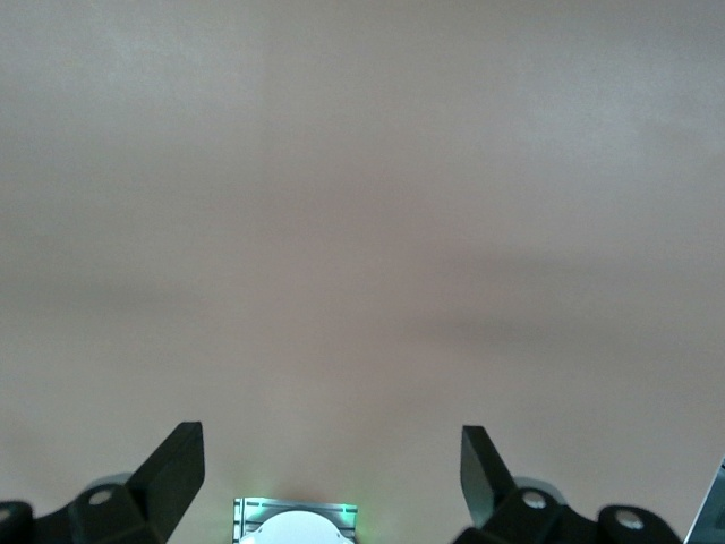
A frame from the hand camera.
Please tell me the depth of the spot at pixel (297, 25) as seen from the camera. Answer in millimetres. Roughly is fine.
492
Straight-line distance, the spot at pixel (393, 160) to the spot at pixel (254, 321)? Answer in millimetres. Roughly is fine.
283
From the camera's point of view, which is nearer: the spot at pixel (341, 337) or the spot at pixel (92, 519)?
spot at pixel (92, 519)
distance the spot at pixel (637, 73) and the spot at pixel (92, 519)
Answer in millimetres. Roughly is fine.
643
What's the depth of the spot at pixel (393, 160) in this frame? Answer in millimetres. Roughly is fine.
541
i need the depth for the spot at pixel (254, 321)
Answer in millimetres. Roughly is fine.
599
Is it the spot at pixel (637, 73) or the spot at pixel (129, 491) that's closer to the camera?
spot at pixel (129, 491)
